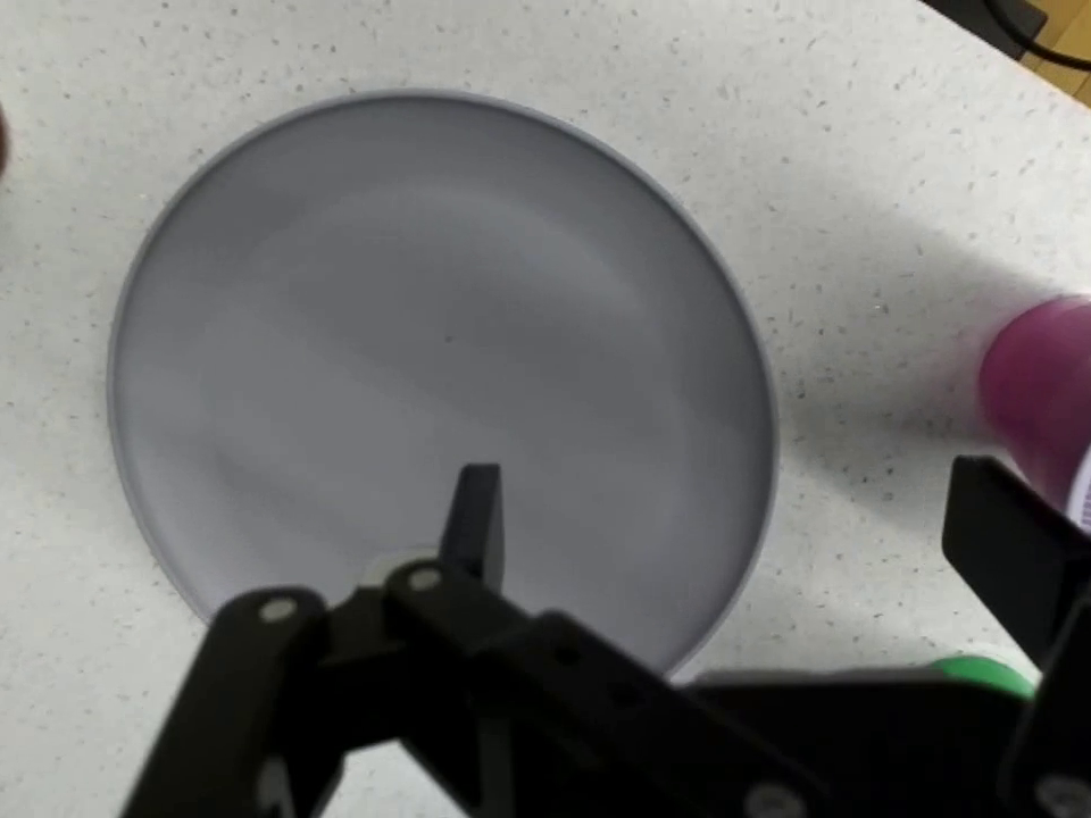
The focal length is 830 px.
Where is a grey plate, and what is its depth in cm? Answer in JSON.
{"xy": [427, 297], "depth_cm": 31.6}
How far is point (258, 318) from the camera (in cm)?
32.8
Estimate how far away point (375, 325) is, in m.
0.323
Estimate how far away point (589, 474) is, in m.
0.328
